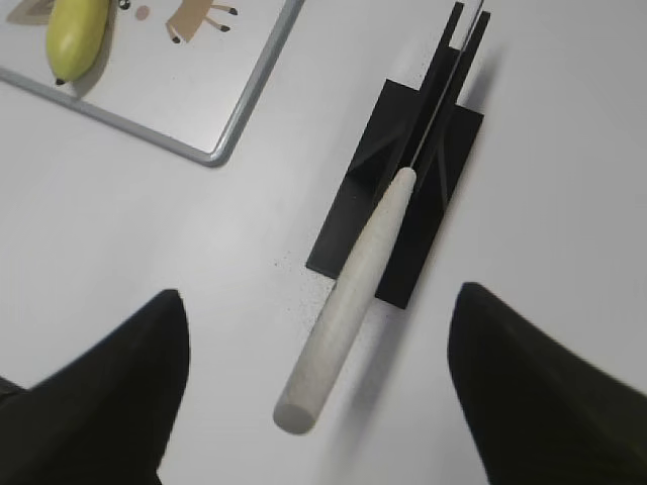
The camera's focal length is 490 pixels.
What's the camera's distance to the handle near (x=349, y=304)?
8.3 inches from the camera.
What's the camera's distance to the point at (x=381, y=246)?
8.5 inches from the camera.
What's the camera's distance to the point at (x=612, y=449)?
2.4 inches from the camera.
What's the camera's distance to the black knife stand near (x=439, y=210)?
13.9 inches from the camera.
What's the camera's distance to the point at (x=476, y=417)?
4.2 inches from the camera.
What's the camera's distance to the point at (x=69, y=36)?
14.0 inches from the camera.
